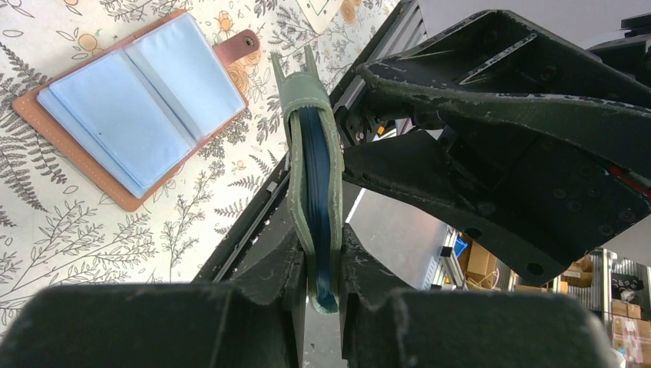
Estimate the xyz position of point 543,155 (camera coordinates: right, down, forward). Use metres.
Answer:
(0.100, -0.015, 0.151)

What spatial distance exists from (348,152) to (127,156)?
0.194 meters

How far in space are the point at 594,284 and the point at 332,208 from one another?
14.460 ft

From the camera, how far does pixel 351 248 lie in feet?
0.353

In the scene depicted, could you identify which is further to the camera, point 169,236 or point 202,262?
point 202,262

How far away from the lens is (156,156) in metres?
0.274

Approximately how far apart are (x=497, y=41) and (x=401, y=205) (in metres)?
0.523

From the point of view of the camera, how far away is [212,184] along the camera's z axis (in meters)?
0.326

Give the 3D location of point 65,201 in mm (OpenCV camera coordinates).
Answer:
(-187, 10, 233)

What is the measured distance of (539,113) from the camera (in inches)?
4.55

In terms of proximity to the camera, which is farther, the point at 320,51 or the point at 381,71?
the point at 320,51

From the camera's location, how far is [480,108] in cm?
11.7

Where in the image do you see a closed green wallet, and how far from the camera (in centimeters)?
[313,176], 11.7 centimeters

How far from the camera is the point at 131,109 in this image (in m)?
0.258

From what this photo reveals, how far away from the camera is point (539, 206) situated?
15.8 cm

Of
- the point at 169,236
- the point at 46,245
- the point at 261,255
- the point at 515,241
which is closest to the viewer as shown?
the point at 515,241

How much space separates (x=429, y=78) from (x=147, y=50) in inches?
9.56

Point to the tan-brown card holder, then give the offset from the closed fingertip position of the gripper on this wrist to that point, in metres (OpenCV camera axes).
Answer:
[134,115], offset (-0.150, -0.076, 0.111)

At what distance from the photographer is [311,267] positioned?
117 mm
